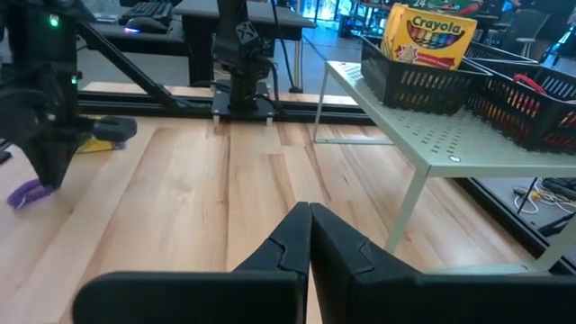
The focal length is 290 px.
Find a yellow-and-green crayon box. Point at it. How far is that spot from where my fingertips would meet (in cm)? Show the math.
Where the fingertips would meet: at (313, 213), depth: about 10.9 cm
Yellow-and-green crayon box: at (427, 40), depth: about 31.5 cm
Forward = object depth - fingertip depth = 31.5 - 10.9 = 20.6 cm
Right of the fingertips: about 14.4 cm
Down from the fingertips: about -15.3 cm
Distance = sqrt(forward^2 + right^2 + down^2) = sqrt(20.6^2 + 14.4^2 + (-15.3)^2) = 29.4 cm
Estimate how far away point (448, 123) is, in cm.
31.2
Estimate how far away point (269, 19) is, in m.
0.924
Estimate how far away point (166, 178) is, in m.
0.422
